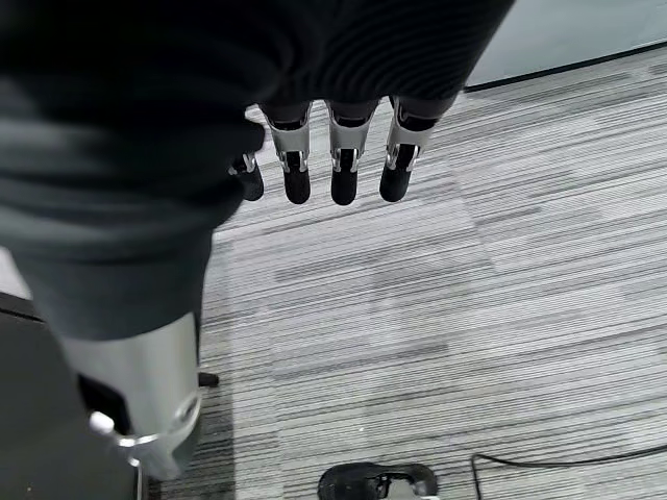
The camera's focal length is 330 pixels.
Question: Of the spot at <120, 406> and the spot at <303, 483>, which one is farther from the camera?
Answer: spot at <303, 483>

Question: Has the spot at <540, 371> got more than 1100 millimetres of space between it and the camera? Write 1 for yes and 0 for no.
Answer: 0

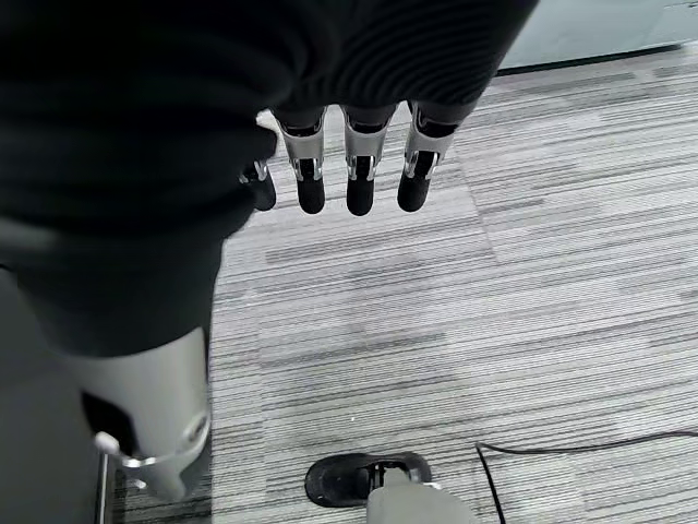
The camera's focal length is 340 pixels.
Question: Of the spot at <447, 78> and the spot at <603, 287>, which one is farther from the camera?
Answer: spot at <603, 287>

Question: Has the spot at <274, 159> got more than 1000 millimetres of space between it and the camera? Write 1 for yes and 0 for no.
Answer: 0

